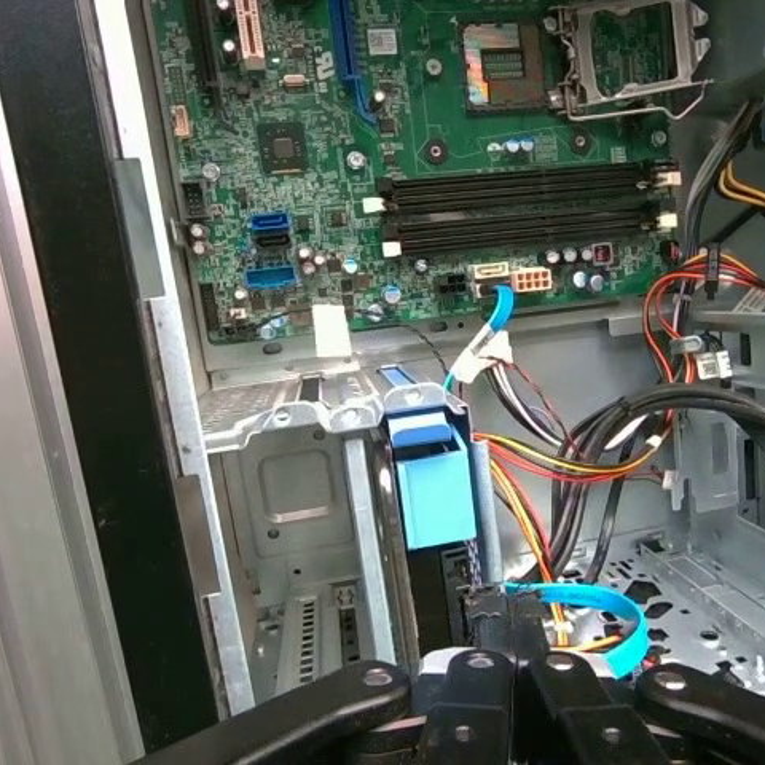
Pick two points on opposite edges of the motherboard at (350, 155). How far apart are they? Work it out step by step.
Physical span ≈ 24.3 cm
Edge pixels: (178, 173), (665, 123)
Span in pixels = √((665 − 178)² + (173 − 123)²) = 490 px
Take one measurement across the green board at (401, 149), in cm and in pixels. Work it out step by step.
Physical span ≈ 24.2 cm
Edge pixels: (180, 173), (663, 122)
Span in pixels = √((663 − 180)² + (173 − 122)²) = 486 px
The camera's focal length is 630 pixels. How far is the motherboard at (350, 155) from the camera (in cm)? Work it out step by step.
Depth = focal length × physical span ÷ span in pixels = 630 × 24.3 ÷ 490 = 31.2 cm
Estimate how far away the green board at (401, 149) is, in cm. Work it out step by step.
Depth = focal length × physical span ÷ span in pixels = 630 × 24.2 ÷ 486 = 31.4 cm
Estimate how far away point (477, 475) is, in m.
0.20
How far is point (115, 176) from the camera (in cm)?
14.3
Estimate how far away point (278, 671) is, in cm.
26.4
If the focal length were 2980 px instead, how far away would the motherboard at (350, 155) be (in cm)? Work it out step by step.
Depth = focal length × physical span ÷ span in pixels = 2980 × 24.3 ÷ 490 = 147.8 cm
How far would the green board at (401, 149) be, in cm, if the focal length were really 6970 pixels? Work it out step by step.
Depth = focal length × physical span ÷ span in pixels = 6970 × 24.2 ÷ 486 = 347.1 cm
